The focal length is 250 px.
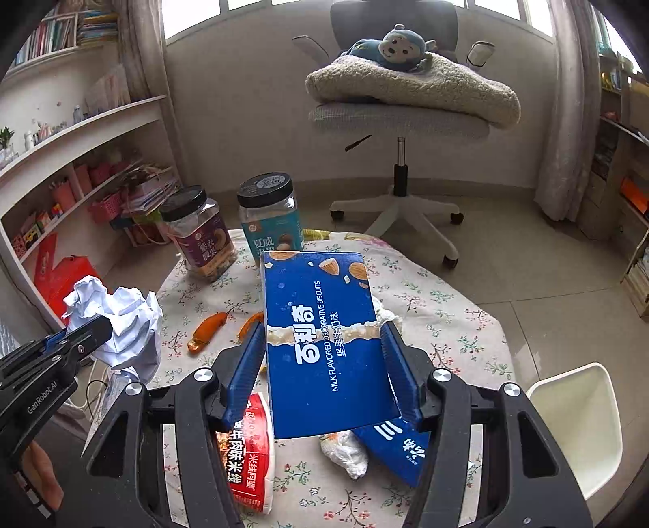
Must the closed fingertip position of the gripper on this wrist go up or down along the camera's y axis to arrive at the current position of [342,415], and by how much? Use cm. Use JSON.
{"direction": "down", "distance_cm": 2.9}

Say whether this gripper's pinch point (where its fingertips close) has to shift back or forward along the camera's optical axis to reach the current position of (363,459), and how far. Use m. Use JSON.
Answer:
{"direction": "forward", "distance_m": 0.061}

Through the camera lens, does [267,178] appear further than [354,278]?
Yes

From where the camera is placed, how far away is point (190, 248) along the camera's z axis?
0.39 metres

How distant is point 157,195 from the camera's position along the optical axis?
3.247 feet

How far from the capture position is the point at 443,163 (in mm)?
1120

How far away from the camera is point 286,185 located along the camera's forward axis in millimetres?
372

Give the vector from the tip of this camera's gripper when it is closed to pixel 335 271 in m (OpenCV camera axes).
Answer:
(0.005, -0.033, 0.009)

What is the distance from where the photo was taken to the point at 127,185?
35.57 inches

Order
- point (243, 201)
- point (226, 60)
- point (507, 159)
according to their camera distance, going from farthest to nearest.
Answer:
point (507, 159)
point (226, 60)
point (243, 201)

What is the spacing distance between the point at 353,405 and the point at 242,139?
1.33m

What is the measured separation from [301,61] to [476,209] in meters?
1.10

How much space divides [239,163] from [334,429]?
1369 millimetres

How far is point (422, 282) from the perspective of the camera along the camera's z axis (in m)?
0.44

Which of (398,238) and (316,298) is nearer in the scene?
(316,298)

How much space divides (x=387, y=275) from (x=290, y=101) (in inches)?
40.12

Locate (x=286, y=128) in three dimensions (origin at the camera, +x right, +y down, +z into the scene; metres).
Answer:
(-0.190, -0.671, 1.093)

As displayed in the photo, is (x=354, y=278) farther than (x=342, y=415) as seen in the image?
Yes

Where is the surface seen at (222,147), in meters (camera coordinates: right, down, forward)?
(-0.545, -0.630, 1.156)

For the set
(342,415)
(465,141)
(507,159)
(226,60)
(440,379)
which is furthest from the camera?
(507,159)

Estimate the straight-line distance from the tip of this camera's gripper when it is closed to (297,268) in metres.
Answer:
0.04

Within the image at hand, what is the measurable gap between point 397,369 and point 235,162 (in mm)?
1371

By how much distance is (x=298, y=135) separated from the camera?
1117mm

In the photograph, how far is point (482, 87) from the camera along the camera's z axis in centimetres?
37.5

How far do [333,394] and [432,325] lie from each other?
27.5 cm

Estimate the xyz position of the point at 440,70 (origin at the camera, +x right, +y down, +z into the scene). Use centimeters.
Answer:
(27.2, -45.7, 40.6)

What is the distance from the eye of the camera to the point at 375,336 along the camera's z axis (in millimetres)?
120
